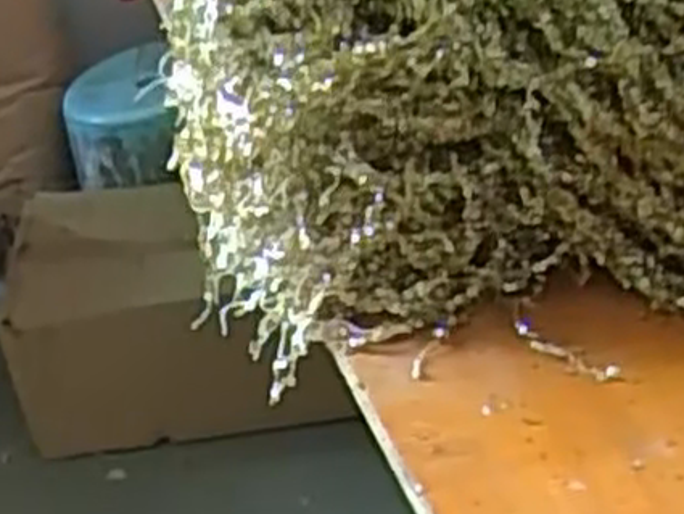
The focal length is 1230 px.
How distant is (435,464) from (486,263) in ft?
0.42

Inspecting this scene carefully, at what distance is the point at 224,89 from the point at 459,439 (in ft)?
0.75

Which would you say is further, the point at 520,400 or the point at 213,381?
the point at 213,381

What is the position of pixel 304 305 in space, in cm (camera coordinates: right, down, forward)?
(-1.8, 2.4, 60.5)

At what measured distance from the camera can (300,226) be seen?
598 millimetres

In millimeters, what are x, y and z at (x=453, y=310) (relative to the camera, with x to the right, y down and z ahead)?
(54, 26, 598)

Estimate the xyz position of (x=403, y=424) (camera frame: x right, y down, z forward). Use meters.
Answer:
(0.027, 0.074, 0.539)

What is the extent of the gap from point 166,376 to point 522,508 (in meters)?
0.97

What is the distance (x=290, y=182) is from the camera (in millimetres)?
599

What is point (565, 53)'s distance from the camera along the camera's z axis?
56.3 centimetres

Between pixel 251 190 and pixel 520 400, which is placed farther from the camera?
pixel 251 190

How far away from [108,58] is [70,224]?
0.34m

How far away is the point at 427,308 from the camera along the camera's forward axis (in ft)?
1.96

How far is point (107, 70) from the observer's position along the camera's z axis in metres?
1.76

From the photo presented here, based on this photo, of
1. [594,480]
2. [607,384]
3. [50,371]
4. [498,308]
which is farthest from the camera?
[50,371]

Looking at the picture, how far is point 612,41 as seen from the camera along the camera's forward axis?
22.45 inches

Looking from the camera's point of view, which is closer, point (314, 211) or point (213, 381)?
point (314, 211)

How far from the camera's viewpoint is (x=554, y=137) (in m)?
0.59

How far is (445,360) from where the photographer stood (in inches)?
22.64

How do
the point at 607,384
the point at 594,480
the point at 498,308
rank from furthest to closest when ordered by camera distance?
the point at 498,308 > the point at 607,384 > the point at 594,480

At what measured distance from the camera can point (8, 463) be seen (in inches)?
56.48

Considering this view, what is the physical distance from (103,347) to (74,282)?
0.10 metres

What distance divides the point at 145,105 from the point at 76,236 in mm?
188
